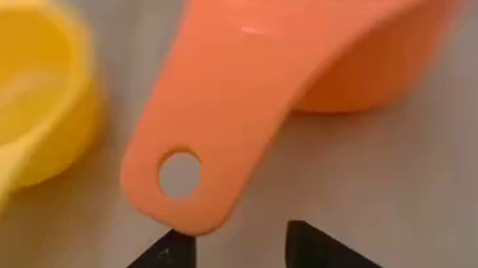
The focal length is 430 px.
[INFO] the orange cup forward distance from tips along the approach axis (inches): 0.4
[INFO] Cam-frame TCP up/down to face the orange cup: up
[INFO] the orange cup lateral displacement from the gripper axis (inches; positive means left): -0.7
